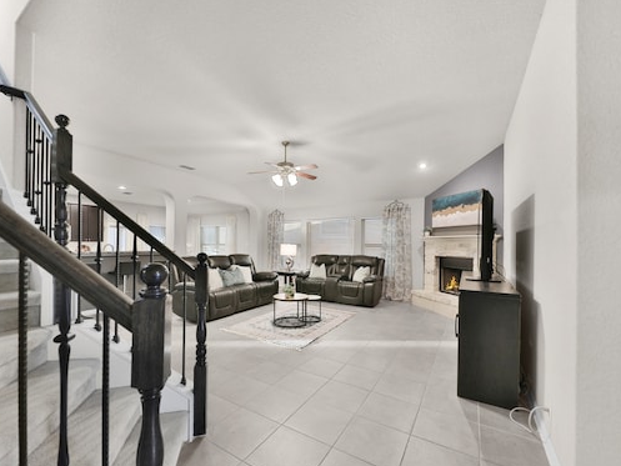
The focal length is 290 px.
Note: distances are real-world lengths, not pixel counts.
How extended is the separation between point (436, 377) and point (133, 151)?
5078 mm

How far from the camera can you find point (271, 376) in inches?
105

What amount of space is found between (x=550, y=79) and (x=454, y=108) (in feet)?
4.79

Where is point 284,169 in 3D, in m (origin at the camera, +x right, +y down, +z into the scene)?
(-0.38, -0.87, 4.04)

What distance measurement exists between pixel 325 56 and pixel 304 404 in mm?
2785

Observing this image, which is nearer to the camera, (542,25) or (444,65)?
(542,25)

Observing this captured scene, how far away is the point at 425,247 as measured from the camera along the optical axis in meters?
6.19

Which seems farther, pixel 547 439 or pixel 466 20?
pixel 466 20

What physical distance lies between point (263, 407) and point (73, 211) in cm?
827

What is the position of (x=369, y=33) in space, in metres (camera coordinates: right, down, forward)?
(0.42, -1.46, 2.22)

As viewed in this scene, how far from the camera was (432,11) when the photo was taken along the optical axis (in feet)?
6.72

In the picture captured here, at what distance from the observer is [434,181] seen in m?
5.82

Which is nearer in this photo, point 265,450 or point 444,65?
point 265,450

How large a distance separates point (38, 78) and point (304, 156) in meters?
3.34

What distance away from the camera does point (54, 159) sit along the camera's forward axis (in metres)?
1.57

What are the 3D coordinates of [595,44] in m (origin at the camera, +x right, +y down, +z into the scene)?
(1.29, -0.86, 1.44)

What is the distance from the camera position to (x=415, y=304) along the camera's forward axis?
20.0ft

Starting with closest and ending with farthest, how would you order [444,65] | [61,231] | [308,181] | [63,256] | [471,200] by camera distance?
1. [63,256]
2. [61,231]
3. [444,65]
4. [471,200]
5. [308,181]

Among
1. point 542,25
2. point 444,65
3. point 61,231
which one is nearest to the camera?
point 61,231

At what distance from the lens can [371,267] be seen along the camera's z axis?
6.40 metres

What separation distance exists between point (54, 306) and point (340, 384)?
2.20 meters

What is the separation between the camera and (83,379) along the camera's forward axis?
1.45 metres

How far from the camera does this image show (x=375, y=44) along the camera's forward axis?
2.33 metres
